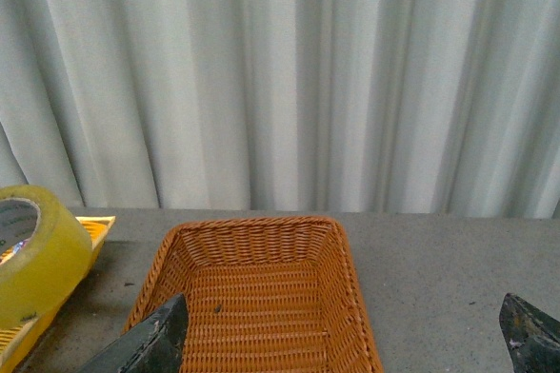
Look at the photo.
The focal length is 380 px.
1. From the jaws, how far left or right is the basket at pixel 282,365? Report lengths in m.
left: 0.033 meters
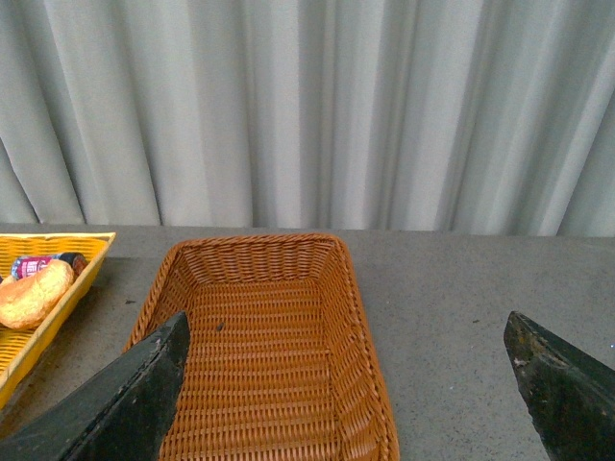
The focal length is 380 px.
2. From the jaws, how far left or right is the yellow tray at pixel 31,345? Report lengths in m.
left: 0.292 meters
